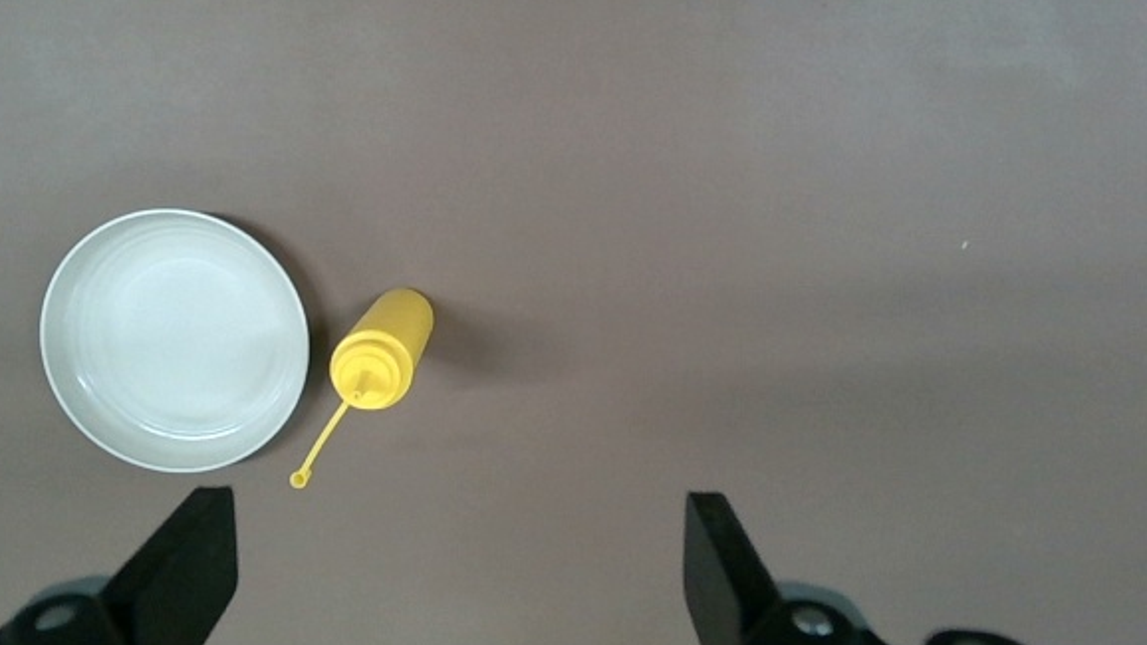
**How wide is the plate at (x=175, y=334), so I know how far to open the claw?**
My estimate is 19.8 centimetres.

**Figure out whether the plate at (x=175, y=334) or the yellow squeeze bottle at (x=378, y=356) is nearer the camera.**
The yellow squeeze bottle is closer to the camera.

